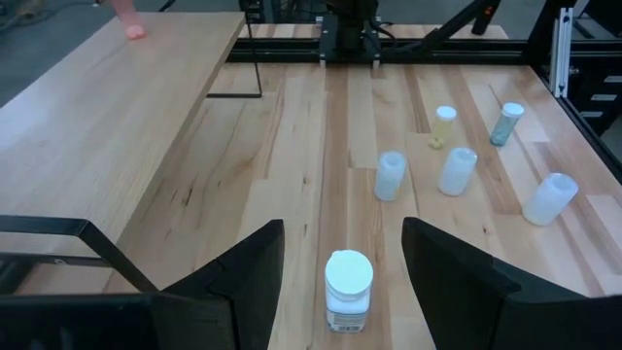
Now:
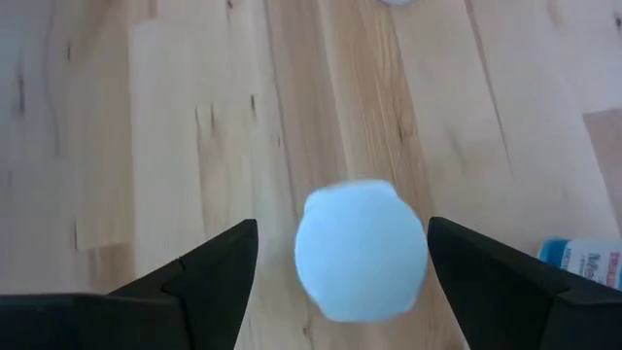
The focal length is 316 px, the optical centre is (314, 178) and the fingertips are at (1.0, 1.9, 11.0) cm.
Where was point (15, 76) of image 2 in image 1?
[188, 187]
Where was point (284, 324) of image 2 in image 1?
[297, 344]
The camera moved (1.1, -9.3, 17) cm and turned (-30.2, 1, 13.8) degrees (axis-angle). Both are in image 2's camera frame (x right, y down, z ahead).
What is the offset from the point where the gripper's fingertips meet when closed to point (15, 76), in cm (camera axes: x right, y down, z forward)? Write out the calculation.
In image 1: (188, 187)
Lens distortion: small
With the camera's turn undone = (188, 187) rotated by (30.2, -1, -13.8) degrees = (152, 44)
Disparity in x = 152 − 15 = 137 px
Pixels from centre = 152 − 314 = -162 px
Depth = (focal length × move right − pixels from centre × move ahead) ÷ disparity = (316 × 1.1 − (-162) × 17) ÷ 137 = (347.6 − (-2754)) ÷ 137 = 3101.6 ÷ 137 = 22.6 cm
Right of the camera ≈ -21.7 cm
Down from the camera ≈ -7.4 cm
From the fingertips = (right, down, depth) − fingertips = (-21.7, -7.4, 22.6) − (1.0, 1.9, 11.0) = (-22.7, -9.3, 11.6) cm
Between the fingers? no
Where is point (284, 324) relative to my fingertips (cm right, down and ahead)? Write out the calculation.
In image 1: (297, 344)
Lens distortion: small
With the camera's turn undone = (297, 344) rotated by (30.2, -1, -13.8) degrees = (310, 166)
Disparity in y = 166 − 324 = -158 px
Pixels from centre = 166 − 178 = -12 px
Depth = (focal length × move down − pixels from centre × move ahead) ÷ disparity = (316 × (-9.3) − (-12) × 17) ÷ (-158) = (-2938.8 − (-204)) ÷ (-158) = -2734.8 ÷ (-158) = 17.3 cm
Right of the camera = (x − centre x) × depth ÷ focal length = (284 − 314) × 17.3 ÷ 316 = -1.6 cm
Down from the camera = (y − centre y) × depth ÷ focal length = (324 − 178) × 17.3 ÷ 316 = 8.0 cm
From the fingertips = (right, down, depth) − fingertips = (-1.6, 8.0, 17.3) − (1.0, 1.9, 11.0) = (-2.6, 6.1, 6.3) cm
Between the fingers? no
